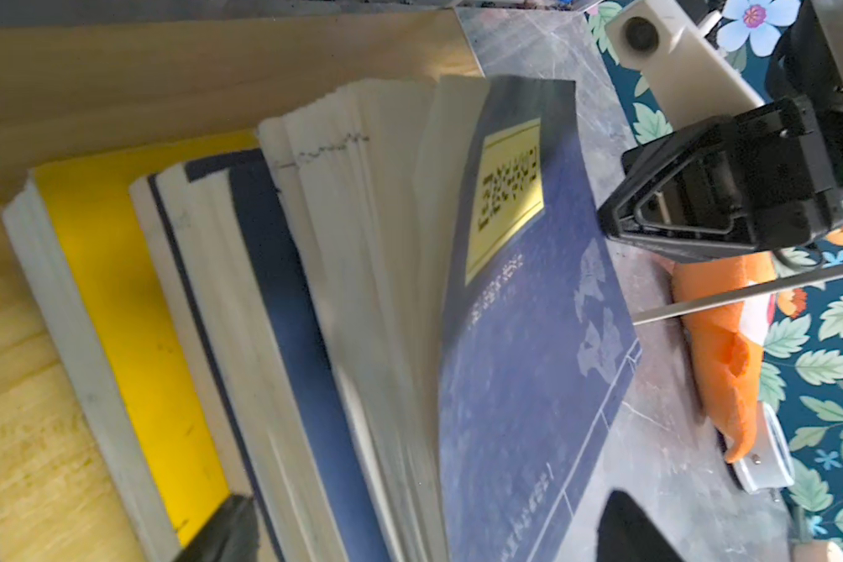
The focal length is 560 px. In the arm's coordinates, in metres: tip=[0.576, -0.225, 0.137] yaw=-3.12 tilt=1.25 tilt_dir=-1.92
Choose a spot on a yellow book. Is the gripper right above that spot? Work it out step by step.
Yellow book: at (70, 216)
Going straight down, the gripper lands at: (315, 545)
Error right in the image ≈ -0.056 m
Error up in the image ≈ 0.055 m
Image right, in the arm's axes = (cos(yaw), sin(yaw)) = (cos(-3.12), sin(-3.12)) = (-1.000, -0.022)
Image up, in the arm's axes = (-sin(yaw), cos(yaw)) = (0.022, -1.000)
Move = error right × image right + error up × image up = -0.056 × (-1.000, -0.022) + 0.055 × (0.022, -1.000) = (0.057, -0.054) m
New position = tip + move = (0.576, -0.225) + (0.057, -0.054) = (0.633, -0.279) m
Length of the move = √(0.057² + (-0.054)²) = 0.079 m
Lined up (within 0.02 m)? 0.079 ≥ 0.02, so no
